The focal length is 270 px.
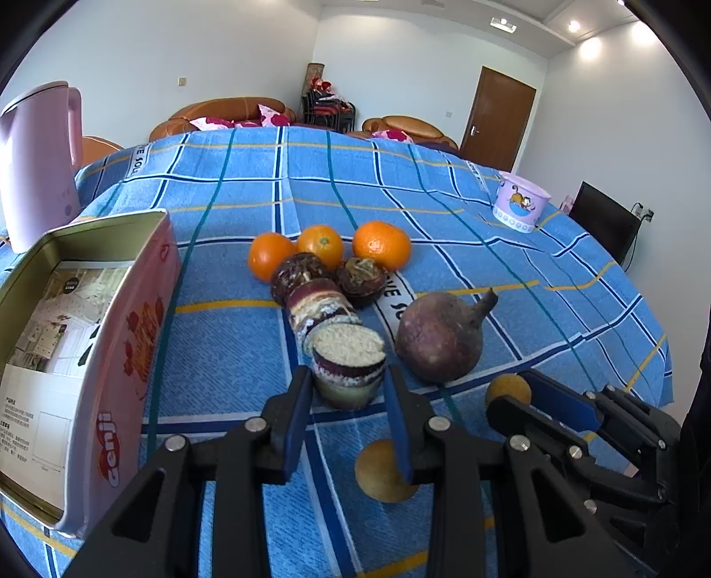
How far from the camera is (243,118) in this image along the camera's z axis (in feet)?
7.064

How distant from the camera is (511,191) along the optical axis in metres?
0.363

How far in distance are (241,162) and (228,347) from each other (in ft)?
1.011

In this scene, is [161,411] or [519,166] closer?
[161,411]

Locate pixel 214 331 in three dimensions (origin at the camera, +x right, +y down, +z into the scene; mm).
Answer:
(-77, 16, 144)

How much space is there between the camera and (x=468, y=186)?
439 mm

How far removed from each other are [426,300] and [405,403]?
0.064 m

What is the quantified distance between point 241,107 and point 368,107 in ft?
6.791

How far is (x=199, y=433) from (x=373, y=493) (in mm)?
80

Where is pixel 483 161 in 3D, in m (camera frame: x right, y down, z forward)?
(2.088, -2.182, 3.364)

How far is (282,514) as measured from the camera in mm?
82

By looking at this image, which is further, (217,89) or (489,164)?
(489,164)

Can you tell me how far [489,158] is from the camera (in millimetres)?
3312

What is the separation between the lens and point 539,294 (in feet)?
0.758

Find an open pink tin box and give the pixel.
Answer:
[89, 338]

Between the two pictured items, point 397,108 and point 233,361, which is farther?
point 397,108

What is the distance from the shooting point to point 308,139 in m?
0.367

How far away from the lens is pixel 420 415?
8.2cm

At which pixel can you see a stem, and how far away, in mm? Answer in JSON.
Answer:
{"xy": [485, 304], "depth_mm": 126}
